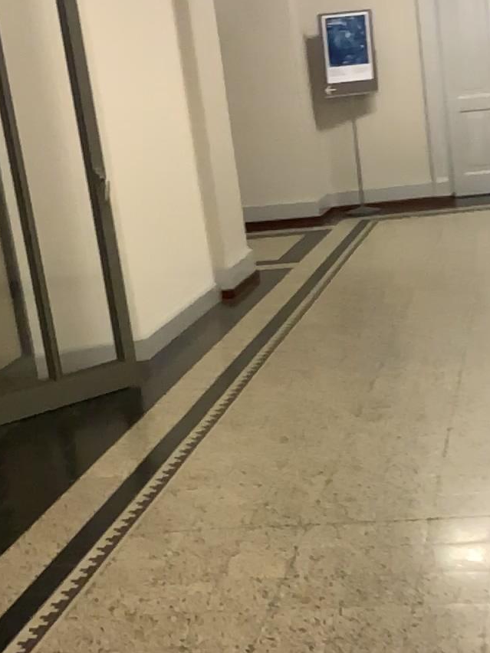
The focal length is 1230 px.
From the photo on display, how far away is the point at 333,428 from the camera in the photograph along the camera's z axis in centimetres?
479

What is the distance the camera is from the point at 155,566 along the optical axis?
376 cm

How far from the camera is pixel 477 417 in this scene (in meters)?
4.72

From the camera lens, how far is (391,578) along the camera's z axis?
135 inches

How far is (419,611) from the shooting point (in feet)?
10.5

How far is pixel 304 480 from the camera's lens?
4.30m
